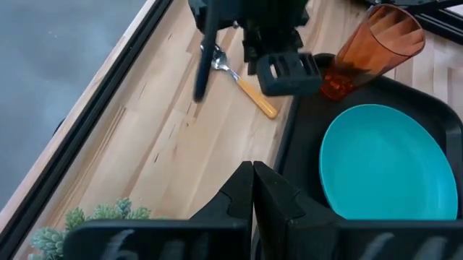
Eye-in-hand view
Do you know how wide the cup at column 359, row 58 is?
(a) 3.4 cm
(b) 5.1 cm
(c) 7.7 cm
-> c
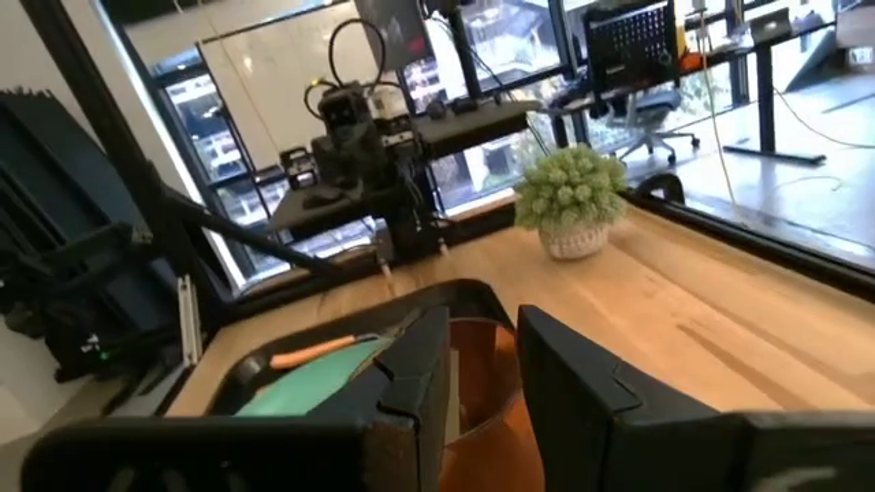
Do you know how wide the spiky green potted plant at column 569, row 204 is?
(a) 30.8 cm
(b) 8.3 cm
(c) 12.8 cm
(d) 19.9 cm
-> c
